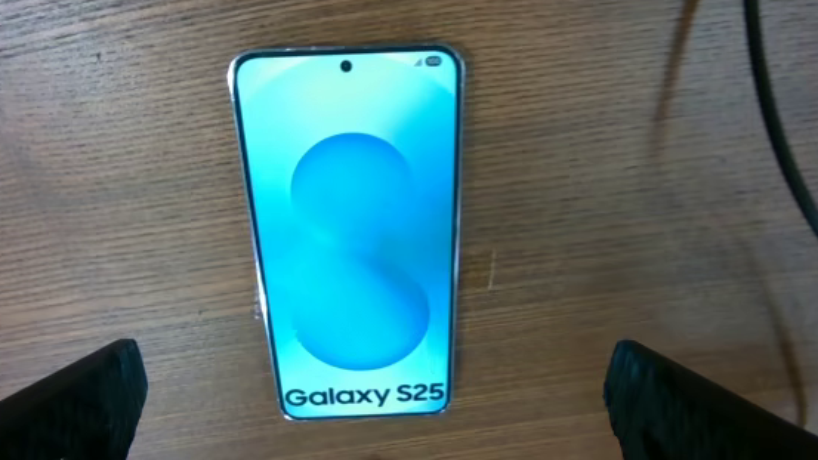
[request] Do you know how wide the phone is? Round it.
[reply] 0.07 m.
